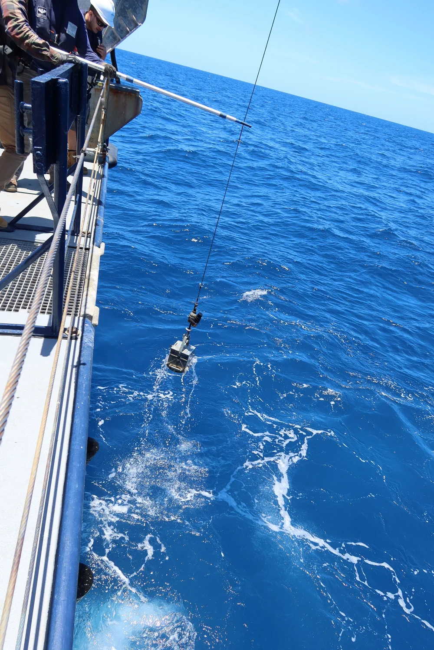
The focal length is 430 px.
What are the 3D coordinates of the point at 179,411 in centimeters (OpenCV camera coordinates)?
(-69, 162, 805)

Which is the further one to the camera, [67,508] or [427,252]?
[427,252]

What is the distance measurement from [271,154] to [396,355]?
83.7ft

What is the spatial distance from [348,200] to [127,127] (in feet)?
53.4

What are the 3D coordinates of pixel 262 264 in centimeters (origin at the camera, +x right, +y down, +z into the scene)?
(151, -203, 1434)

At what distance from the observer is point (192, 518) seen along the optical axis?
6398 mm

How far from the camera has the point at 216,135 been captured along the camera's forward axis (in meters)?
34.1

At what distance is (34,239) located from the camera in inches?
208

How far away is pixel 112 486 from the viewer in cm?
645

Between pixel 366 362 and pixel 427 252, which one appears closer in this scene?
pixel 366 362

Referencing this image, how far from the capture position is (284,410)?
8844 millimetres

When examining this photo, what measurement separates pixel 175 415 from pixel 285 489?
7.60ft

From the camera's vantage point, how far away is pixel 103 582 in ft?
17.6

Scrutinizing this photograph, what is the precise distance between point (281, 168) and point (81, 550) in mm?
27955

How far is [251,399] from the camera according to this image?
8.90 metres

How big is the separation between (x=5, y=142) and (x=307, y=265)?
12.1 m

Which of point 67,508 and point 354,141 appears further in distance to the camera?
point 354,141

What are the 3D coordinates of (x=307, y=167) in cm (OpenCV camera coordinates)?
(676, -1175, 3200)

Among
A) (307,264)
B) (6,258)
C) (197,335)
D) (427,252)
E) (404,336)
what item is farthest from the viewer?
(427,252)

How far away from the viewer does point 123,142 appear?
25.8 meters

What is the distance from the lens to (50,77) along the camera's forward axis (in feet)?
9.05

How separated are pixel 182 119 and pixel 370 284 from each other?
28.9 meters

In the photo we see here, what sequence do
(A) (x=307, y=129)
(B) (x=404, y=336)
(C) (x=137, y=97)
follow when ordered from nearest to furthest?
(C) (x=137, y=97), (B) (x=404, y=336), (A) (x=307, y=129)
